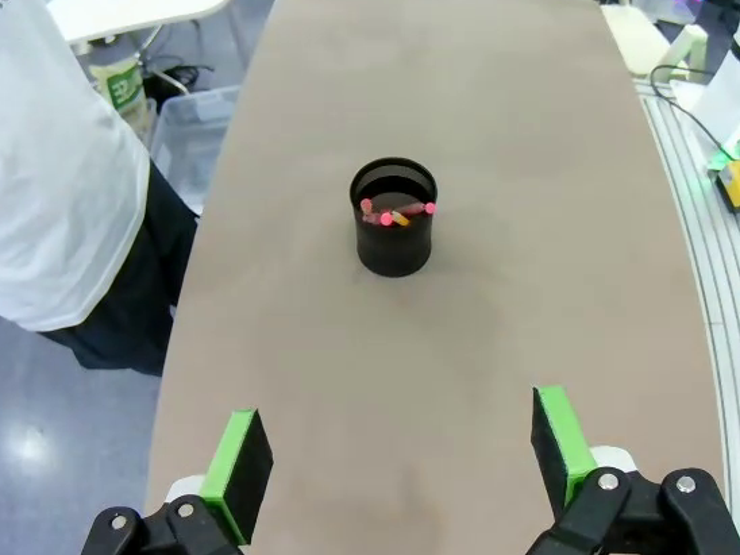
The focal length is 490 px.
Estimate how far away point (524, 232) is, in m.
0.547
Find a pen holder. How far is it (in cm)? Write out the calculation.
Position in the image: (393, 249)
Endpoints: (393, 158), (393, 276)
Size in the image = 276 - 158 = 118 px
Real size ≈ 12.1 cm
Depth = focal length × real size / size in the image = 490 × 12.1 / 118 = 50.2 cm
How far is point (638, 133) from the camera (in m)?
0.623
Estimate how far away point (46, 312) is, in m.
0.564
